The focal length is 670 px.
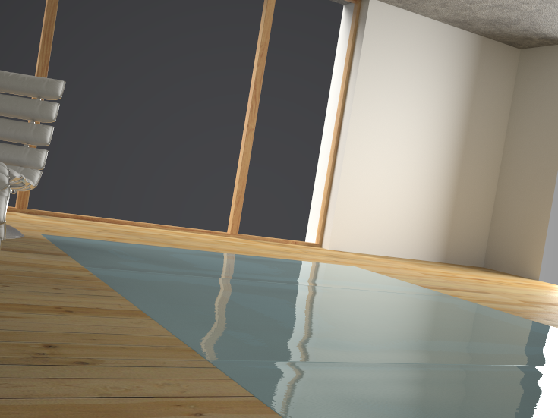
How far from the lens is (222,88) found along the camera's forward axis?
19.6 feet

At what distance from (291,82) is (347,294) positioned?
10.2 feet

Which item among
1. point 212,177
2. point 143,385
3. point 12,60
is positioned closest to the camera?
point 143,385

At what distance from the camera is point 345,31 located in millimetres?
6540

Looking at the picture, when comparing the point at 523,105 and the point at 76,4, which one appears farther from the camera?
the point at 523,105

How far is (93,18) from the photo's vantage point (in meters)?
5.33

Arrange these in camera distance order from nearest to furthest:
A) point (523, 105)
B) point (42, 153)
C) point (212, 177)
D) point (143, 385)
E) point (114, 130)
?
1. point (143, 385)
2. point (42, 153)
3. point (114, 130)
4. point (212, 177)
5. point (523, 105)

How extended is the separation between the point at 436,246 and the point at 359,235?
1.04 metres

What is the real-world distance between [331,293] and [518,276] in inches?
162

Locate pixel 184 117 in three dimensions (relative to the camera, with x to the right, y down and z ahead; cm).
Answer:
(-82, -79, 581)

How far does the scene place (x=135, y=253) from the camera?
394cm

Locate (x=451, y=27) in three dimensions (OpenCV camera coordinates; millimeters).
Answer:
(1775, -1873, 7005)

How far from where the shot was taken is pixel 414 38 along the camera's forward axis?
678 centimetres

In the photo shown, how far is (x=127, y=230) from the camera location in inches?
205

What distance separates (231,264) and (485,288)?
2195 millimetres

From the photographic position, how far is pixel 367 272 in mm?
4987

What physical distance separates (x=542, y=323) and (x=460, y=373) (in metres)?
1.78

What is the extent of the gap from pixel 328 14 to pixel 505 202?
2871 millimetres

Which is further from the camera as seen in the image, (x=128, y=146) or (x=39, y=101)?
(x=128, y=146)

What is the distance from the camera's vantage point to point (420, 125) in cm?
694

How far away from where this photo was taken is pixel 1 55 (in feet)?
16.5

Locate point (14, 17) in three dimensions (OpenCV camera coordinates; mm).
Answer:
(-2018, -1458, 5039)
